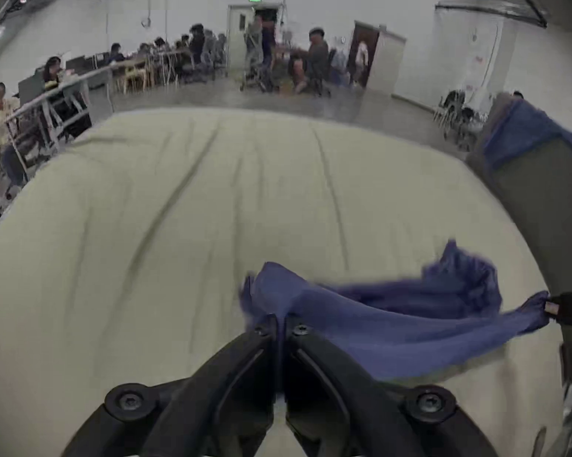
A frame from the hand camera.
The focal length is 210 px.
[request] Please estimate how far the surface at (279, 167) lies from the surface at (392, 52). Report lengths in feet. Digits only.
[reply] 23.4
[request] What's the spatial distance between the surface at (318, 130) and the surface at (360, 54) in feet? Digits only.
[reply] 21.1
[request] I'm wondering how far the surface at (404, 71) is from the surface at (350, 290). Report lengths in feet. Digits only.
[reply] 24.7
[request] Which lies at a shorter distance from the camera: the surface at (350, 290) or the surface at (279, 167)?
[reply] surface at (350, 290)
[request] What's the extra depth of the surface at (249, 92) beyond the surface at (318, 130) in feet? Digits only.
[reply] 7.4
